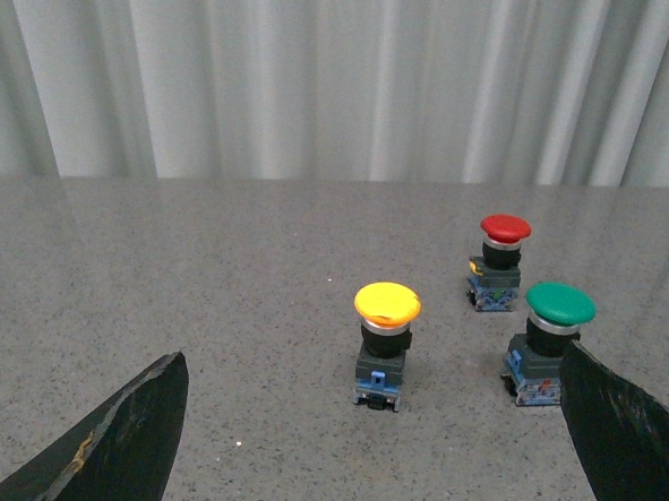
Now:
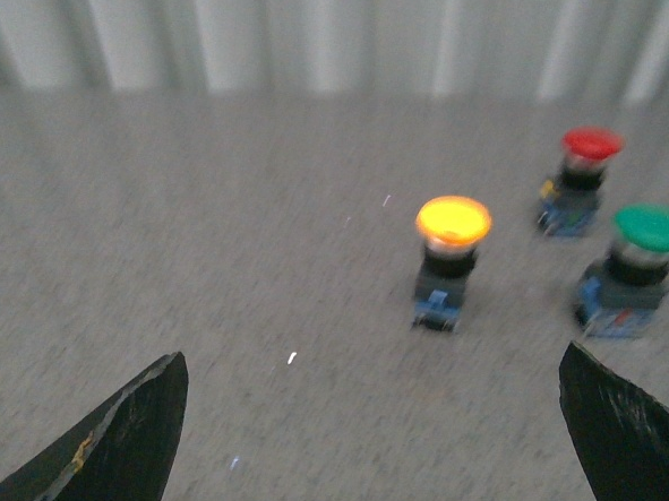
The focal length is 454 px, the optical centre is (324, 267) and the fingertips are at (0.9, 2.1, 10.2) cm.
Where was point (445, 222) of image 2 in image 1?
[378, 306]
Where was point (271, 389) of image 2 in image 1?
[215, 482]
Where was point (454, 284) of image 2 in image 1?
[391, 364]
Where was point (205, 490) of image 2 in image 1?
out of view
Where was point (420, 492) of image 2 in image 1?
out of view
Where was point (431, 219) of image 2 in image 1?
[366, 304]
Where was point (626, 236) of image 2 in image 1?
[537, 313]
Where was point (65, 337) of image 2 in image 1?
out of view
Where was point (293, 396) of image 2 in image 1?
[239, 487]
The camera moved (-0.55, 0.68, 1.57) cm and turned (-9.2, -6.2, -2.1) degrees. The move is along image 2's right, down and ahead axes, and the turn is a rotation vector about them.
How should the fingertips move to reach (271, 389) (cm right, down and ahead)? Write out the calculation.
Match in image 1: (215, 482)
Lens distortion: small
With the camera's turn undone = (215, 482) rotated by (9.2, 6.2, 2.1) degrees = (265, 392)
Disparity in x = 265 - 271 = -6 px, too small to triangulate
Depth by eye ≈ 25.0 cm
Right of the camera = (x - centre x) × depth / focal length = (271 - 324) × 25.0 / 454 = -2.9 cm
Down from the camera = (y - centre y) × depth / focal length = (389 - 267) × 25.0 / 454 = 6.7 cm
From the fingertips = (right, down, depth) - fingertips = (-2.9, 6.7, 25.0) - (0.9, 2.1, 10.2) = (-3.8, 4.6, 14.8) cm
Between the fingers? no
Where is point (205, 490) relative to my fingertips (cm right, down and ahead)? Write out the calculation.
Match in image 1: out of view, so can't triangulate
Depth by eye ≈ 20.8 cm
Right of the camera = (x - centre x) × depth / focal length = (205 - 324) × 20.8 / 454 = -5.5 cm
Down from the camera = (y - centre y) × depth / focal length = (490 - 267) × 20.8 / 454 = 10.2 cm
From the fingertips = (right, down, depth) - fingertips = (-5.5, 10.2, 20.8) - (0.9, 2.1, 10.2) = (-6.4, 8.1, 10.6) cm
Between the fingers? no
